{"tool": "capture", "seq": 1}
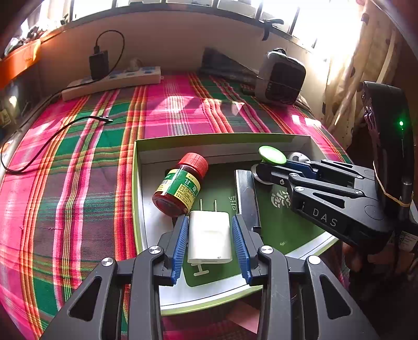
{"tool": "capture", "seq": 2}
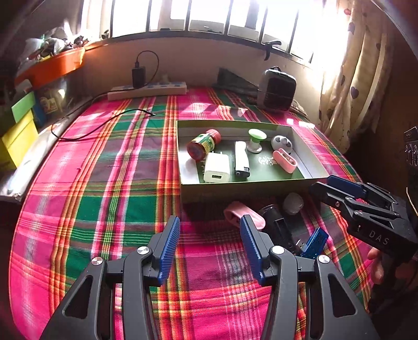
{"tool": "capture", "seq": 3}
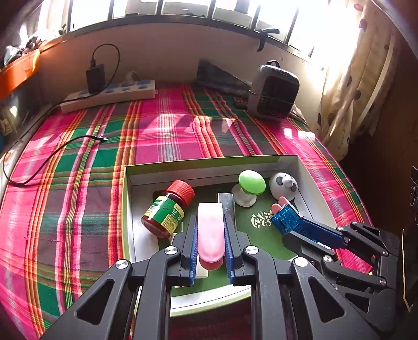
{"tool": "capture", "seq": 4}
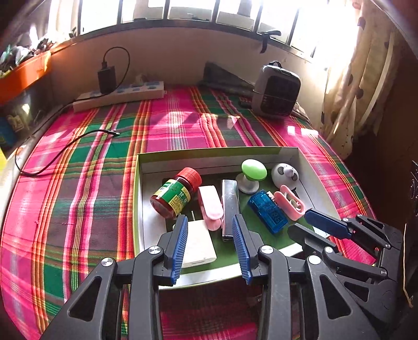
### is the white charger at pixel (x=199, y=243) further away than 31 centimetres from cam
No

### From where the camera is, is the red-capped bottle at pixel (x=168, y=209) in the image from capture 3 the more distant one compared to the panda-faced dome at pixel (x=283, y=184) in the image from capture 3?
No

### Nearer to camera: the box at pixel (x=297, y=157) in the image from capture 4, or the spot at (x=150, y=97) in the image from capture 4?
I'd say the box at pixel (x=297, y=157) in the image from capture 4.

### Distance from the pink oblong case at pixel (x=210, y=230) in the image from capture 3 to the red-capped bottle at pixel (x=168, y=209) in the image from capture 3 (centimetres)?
About 4.9 centimetres apart.

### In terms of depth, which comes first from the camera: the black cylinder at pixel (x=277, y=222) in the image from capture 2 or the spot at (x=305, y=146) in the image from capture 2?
The black cylinder at pixel (x=277, y=222) in the image from capture 2 is closer.

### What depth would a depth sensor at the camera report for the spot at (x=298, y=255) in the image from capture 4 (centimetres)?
15.5 centimetres or so.

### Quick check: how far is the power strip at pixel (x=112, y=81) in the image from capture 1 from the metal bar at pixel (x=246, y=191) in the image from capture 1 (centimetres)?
I get 35.4 centimetres.

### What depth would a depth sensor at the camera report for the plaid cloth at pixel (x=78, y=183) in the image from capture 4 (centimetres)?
It's about 17.3 centimetres away.

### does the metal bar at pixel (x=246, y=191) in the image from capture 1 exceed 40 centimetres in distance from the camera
No

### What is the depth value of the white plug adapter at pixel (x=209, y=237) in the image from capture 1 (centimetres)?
Close to 11.5 centimetres.

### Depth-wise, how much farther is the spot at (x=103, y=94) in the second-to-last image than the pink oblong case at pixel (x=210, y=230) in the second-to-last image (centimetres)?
Estimated 16.8 centimetres.

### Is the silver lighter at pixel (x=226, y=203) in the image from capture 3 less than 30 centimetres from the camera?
Yes

